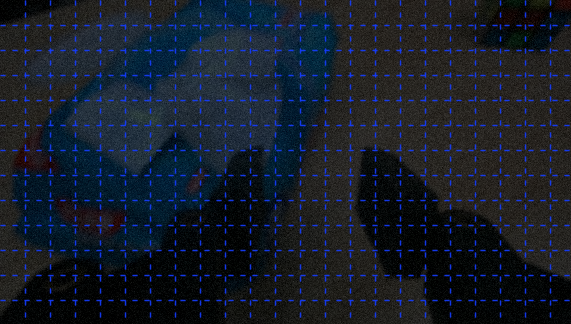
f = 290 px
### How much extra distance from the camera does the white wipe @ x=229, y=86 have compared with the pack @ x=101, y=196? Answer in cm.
3.0

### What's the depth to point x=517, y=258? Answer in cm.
5.7

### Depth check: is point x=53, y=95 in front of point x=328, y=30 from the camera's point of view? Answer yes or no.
No

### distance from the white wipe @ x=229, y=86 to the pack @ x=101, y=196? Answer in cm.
8.1

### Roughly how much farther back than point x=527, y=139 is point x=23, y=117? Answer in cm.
4.4

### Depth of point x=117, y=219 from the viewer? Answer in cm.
12.9

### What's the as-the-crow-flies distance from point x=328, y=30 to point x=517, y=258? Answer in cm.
17.9

